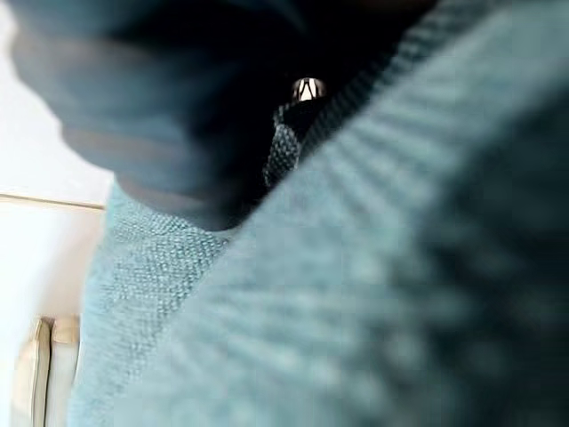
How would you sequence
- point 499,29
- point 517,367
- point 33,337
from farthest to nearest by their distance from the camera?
point 33,337 → point 499,29 → point 517,367

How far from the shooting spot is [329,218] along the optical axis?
81 mm

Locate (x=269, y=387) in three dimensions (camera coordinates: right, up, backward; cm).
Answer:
(0.0, -4.1, -7.1)

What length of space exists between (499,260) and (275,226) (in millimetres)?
63

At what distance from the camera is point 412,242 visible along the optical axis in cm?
6.3

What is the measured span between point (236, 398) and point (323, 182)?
6.6 cm

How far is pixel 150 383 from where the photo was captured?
0.086 meters

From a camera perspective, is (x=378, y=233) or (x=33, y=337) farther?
(x=33, y=337)

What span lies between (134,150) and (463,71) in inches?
3.38

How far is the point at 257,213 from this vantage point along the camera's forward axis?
0.250 ft

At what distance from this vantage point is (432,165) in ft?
0.212

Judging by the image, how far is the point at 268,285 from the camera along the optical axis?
88 millimetres

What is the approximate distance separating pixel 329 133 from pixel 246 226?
0.111 feet

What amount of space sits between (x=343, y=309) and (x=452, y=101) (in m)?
0.061

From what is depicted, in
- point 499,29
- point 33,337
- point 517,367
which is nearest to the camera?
point 517,367

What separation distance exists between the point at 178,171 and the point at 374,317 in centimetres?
5.6

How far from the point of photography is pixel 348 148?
0.080 meters

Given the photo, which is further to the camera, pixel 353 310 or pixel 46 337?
pixel 46 337

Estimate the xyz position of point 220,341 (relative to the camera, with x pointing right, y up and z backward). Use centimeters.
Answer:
(-1.5, -3.3, -8.1)

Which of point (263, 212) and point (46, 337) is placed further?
point (46, 337)

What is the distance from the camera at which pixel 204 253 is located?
9.9 centimetres

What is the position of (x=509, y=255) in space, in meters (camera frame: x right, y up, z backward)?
(0.045, -0.005, -0.053)

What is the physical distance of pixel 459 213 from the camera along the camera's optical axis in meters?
0.060
